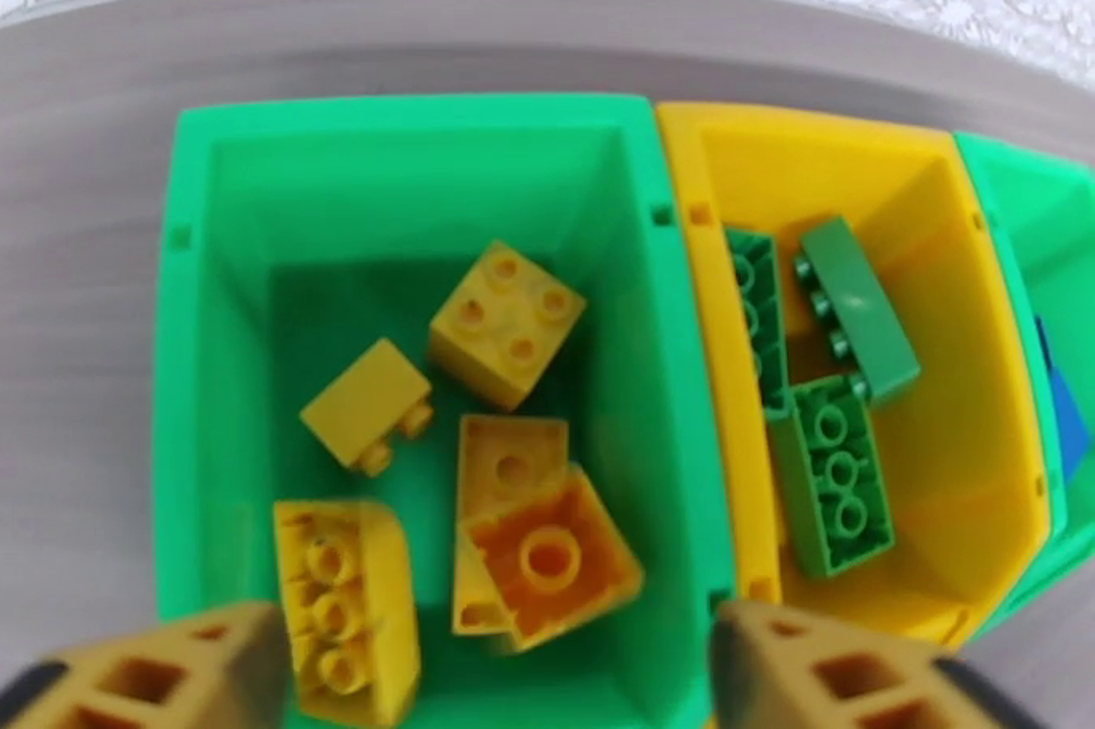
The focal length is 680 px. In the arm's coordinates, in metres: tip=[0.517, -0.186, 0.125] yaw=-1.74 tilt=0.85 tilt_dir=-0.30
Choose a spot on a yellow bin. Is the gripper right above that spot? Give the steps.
Yellow bin: pixel (937, 250)
Going straight down, the gripper lands at: (435, 601)
Offset right in the picture ≈ 0.160 m
Offset up in the picture ≈ 0.101 m
Picture right, in the arm's axes = (cos(yaw), sin(yaw)) = (cos(-1.74), sin(-1.74)) = (-0.168, -0.986)
Picture up, in the arm's axes = (-sin(yaw), cos(yaw)) = (0.986, -0.168)
Move = offset right × picture right + offset up × picture up = 0.160 × (-0.168, -0.986) + 0.101 × (0.986, -0.168) = (0.073, -0.175) m
New position = tip + move = (0.517, -0.186) + (0.073, -0.175) = (0.590, -0.361) m
Distance to move = √(0.073² + (-0.175)²) = 0.190 m
Lined up (within 0.02 m)? 0.190 ≥ 0.02, so no
